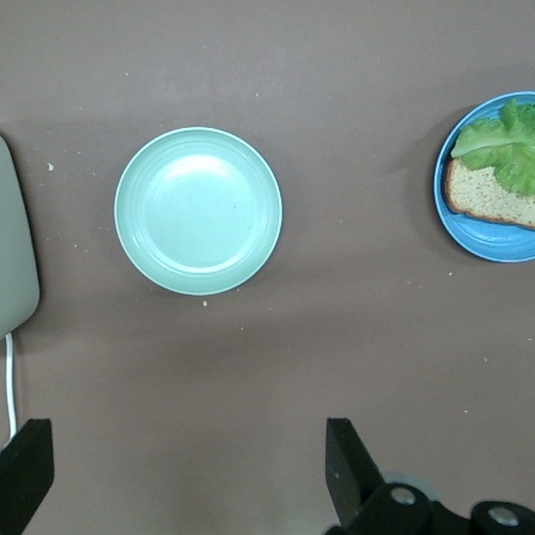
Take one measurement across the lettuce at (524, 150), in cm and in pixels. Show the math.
Real span ≈ 10.2 cm
Edges: (523, 194), (526, 105)
Span in the image = √((526 - 523)² + (194 - 105)²) = 89 px
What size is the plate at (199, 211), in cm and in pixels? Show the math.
Real span ≈ 19.9 cm
Edges: (198, 127), (198, 295)
Span in the image = 295 - 127 = 168 px
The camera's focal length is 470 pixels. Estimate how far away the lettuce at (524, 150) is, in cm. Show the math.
Depth = focal length × real span / span in the image = 470 × 10.2 / 89 = 53.9 cm
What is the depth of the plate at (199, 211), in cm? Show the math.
Depth = focal length × real span / span in the image = 470 × 19.9 / 168 = 55.7 cm
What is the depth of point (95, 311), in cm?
59.3
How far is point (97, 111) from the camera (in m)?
0.55
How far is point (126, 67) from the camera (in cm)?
54.1
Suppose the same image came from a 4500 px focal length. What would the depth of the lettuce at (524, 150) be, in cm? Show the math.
Depth = focal length × real span / span in the image = 4500 × 10.2 / 89 = 515.7 cm
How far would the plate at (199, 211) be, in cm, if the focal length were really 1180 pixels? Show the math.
Depth = focal length × real span / span in the image = 1180 × 19.9 / 168 = 139.8 cm
